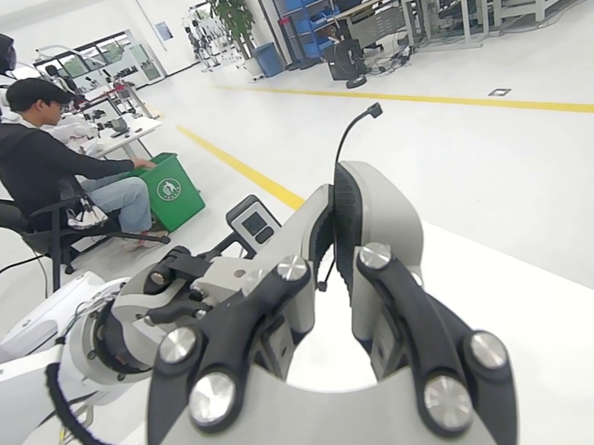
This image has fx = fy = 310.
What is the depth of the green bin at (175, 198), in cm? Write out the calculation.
Actual size ≈ 43.8 cm
Edges: (155, 167), (186, 220)
Size in pixels = √((186 − 155)² + (220 − 167)²) = 61 px
Depth = focal length × actual size / size in pixels = 310 × 43.8 / 61 = 222.6 cm
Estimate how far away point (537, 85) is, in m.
2.181
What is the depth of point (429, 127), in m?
2.215
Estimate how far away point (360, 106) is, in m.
2.982
